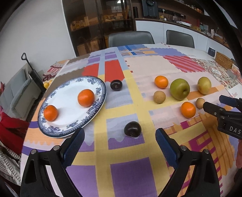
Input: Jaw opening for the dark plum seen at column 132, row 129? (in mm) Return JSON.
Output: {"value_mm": 28}
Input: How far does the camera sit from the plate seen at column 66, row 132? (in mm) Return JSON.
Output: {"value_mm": 152}
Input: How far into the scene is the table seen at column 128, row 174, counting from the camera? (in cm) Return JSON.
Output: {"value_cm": 10.9}
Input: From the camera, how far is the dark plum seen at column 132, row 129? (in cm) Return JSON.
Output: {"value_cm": 13.9}
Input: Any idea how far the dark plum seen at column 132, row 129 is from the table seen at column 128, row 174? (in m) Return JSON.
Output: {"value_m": 0.073}
